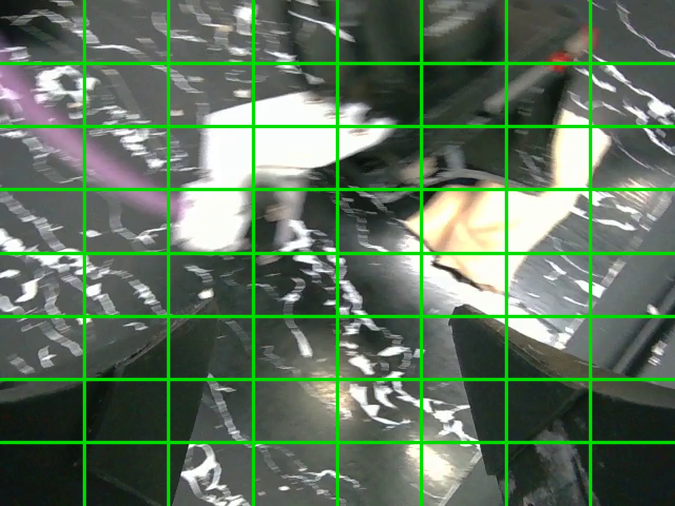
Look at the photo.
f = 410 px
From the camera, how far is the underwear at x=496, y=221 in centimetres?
22.0
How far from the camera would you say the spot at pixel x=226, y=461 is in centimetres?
26.4
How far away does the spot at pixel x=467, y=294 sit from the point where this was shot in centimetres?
25.0
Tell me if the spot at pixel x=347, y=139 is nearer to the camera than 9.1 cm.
no
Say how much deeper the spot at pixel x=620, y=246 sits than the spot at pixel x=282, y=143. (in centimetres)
9.1
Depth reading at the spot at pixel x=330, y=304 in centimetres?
26.1
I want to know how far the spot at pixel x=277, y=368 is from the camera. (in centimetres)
26.3
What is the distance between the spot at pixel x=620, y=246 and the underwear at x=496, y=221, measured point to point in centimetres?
8.5
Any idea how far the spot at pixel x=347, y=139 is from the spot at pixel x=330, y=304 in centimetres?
13.5
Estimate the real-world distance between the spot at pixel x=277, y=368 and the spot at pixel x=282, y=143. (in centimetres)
16.0
